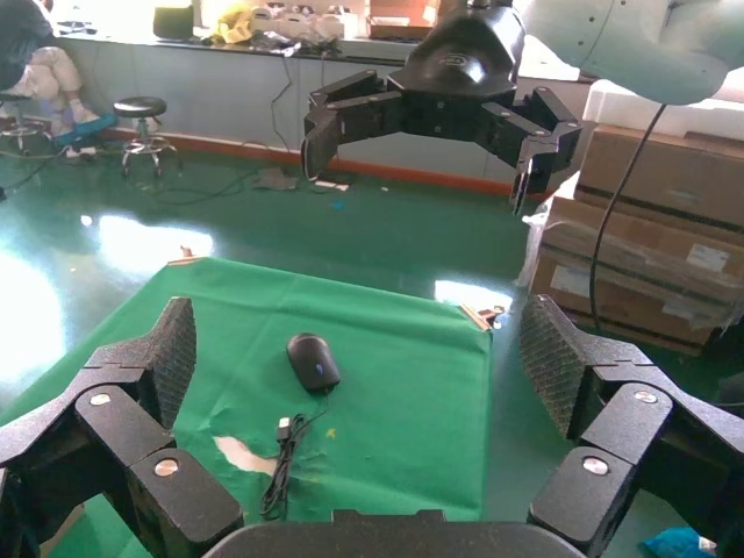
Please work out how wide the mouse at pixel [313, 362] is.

It's about 59 millimetres across.

